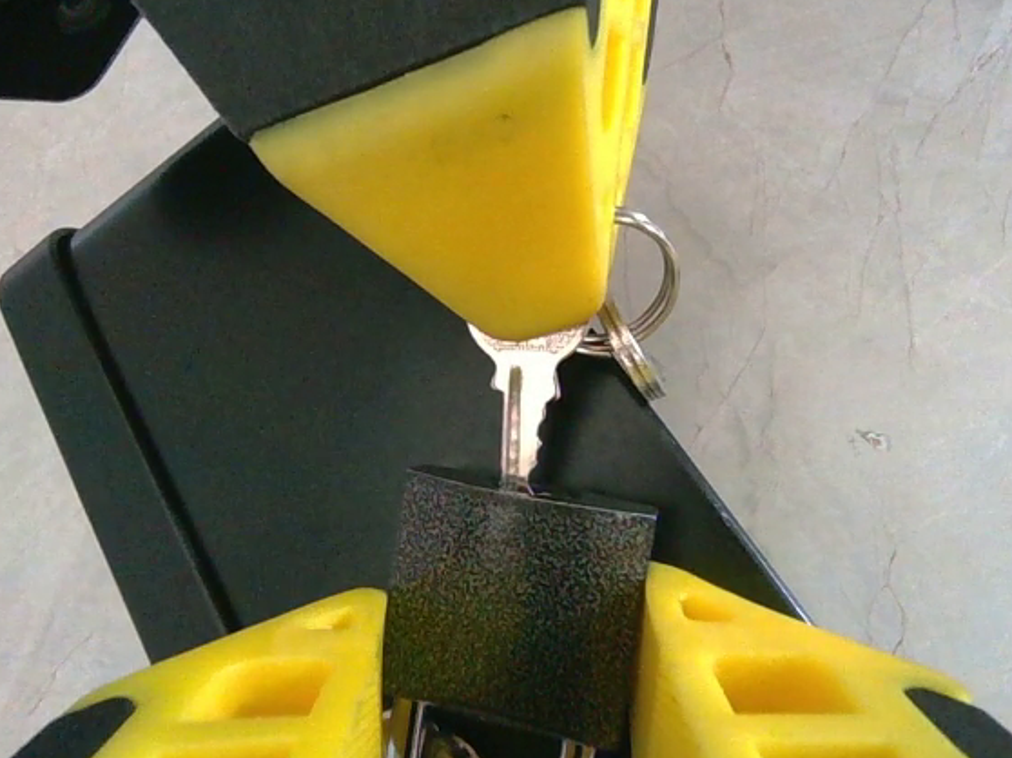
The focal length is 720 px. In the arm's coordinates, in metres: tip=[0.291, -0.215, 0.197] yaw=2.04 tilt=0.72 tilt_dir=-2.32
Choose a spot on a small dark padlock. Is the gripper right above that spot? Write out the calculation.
Small dark padlock: pixel (517, 586)
Spot straight below the gripper: (516, 618)
Gap right in the image ≈ 0.004 m
Gap up in the image ≈ 0.005 m
Image right, in the arm's axes = (cos(yaw), sin(yaw)) = (cos(2.04), sin(2.04)) = (-0.452, 0.892)
Image up, in the arm's axes = (-sin(yaw), cos(yaw)) = (-0.892, -0.452)
Move = gap right · image right + gap up · image up = 0.004 · (-0.452, 0.892) + 0.005 · (-0.892, -0.452) = (-0.006, 0.001) m
Target = tip + move = (0.291, -0.215) + (-0.006, 0.001) = (0.285, -0.214) m
Length of the move = √((-0.006)² + 0.001²) = 0.006 m
Lined up (within 0.02 m)? 0.006 < 0.02, so yes
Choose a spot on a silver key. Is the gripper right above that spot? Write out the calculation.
Silver key: pixel (526, 363)
Spot straight below the gripper: (516, 618)
Gap right in the image ≈ 0.002 m
Gap up in the image ≈ 0.034 m
Image right, in the arm's axes = (cos(yaw), sin(yaw)) = (cos(2.04), sin(2.04)) = (-0.452, 0.892)
Image up, in the arm's axes = (-sin(yaw), cos(yaw)) = (-0.892, -0.452)
Move = gap right · image right + gap up · image up = 0.002 · (-0.452, 0.892) + 0.034 · (-0.892, -0.452) = (-0.031, -0.014) m
Target = tip + move = (0.291, -0.215) + (-0.031, -0.014) = (0.260, -0.229) m
Length of the move = √((-0.031)² + (-0.014)²) = 0.034 m
Lined up (within 0.02 m)? 0.034 ≥ 0.02, so no
